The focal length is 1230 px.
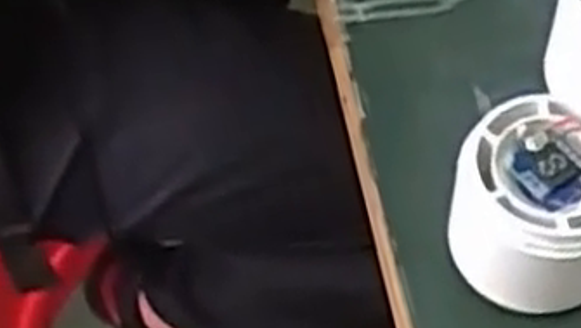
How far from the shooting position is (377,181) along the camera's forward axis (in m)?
0.47

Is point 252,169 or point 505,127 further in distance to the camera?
point 252,169

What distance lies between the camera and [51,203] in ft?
2.35

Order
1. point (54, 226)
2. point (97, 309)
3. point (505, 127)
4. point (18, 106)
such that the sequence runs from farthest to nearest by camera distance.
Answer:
point (97, 309) > point (54, 226) > point (18, 106) > point (505, 127)

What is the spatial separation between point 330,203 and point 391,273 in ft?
0.82

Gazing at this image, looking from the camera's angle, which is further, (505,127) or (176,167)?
(176,167)

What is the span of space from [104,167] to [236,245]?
0.09 m

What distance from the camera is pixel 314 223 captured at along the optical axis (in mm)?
687

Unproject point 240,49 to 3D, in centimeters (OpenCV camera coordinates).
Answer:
(-2.9, -6.6, 71.2)

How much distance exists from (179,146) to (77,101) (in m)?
0.06

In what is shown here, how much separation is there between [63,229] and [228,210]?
4.04 inches

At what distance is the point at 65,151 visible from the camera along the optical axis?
692mm

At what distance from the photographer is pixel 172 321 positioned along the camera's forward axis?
0.90 m

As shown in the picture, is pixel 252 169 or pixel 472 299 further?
pixel 252 169

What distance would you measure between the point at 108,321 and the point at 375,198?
611mm

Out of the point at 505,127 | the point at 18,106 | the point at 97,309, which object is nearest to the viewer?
the point at 505,127

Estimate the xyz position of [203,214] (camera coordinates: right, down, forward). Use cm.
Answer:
(-4.8, 2.8, 70.0)

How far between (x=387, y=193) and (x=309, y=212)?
8.80 inches

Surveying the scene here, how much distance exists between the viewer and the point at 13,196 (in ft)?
2.23

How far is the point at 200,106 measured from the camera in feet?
2.31

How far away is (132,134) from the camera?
0.70 metres

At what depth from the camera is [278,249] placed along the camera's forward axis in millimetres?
725

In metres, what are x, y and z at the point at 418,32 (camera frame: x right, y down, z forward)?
(0.051, -0.053, 0.491)
